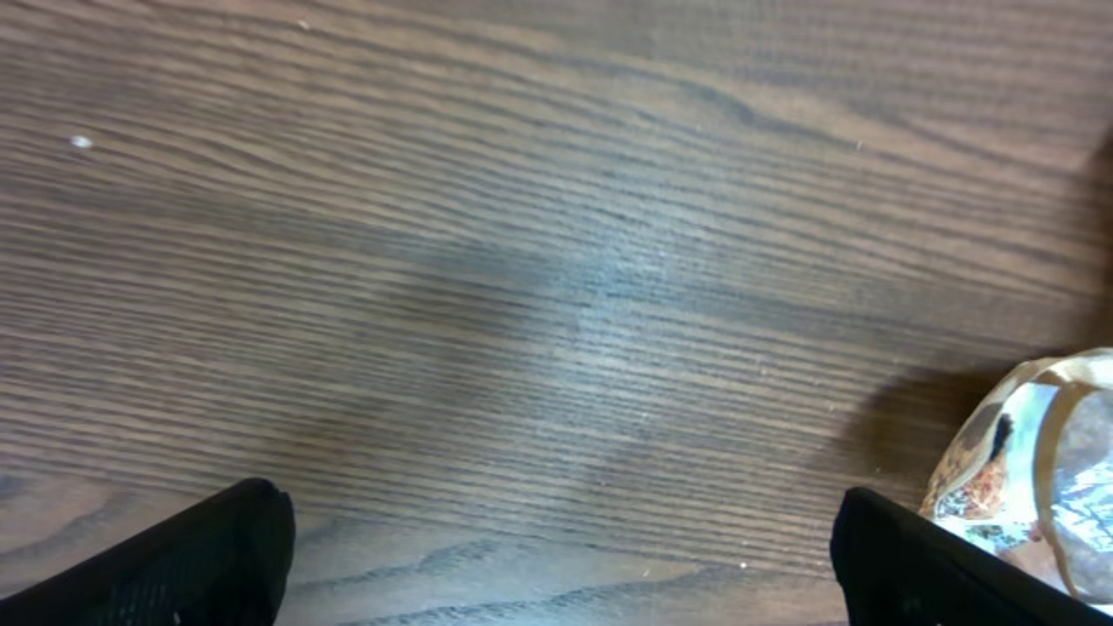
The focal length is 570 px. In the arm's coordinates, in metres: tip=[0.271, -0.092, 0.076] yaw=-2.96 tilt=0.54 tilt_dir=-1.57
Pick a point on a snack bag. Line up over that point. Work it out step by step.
Snack bag: at (1021, 479)
Going straight down, the gripper lands at: (525, 438)
Gap right in the image: about 0.131 m
Gap up in the image: about -0.006 m
Image right, in the arm's axes = (cos(yaw), sin(yaw)) = (cos(-2.96), sin(-2.96)) = (-0.984, -0.181)
Image up, in the arm's axes = (-sin(yaw), cos(yaw)) = (0.181, -0.984)
Move = gap right * image right + gap up * image up = 0.131 * (-0.984, -0.181) + (-0.006) * (0.181, -0.984) = (-0.130, -0.018) m
Target = tip + move = (0.271, -0.092) + (-0.130, -0.018) = (0.141, -0.110) m
Length of the move = sqrt((-0.130)^2 + (-0.018)^2) = 0.131 m
Lined up before moving (within 0.02 m)? 0.131 >= 0.02, so no
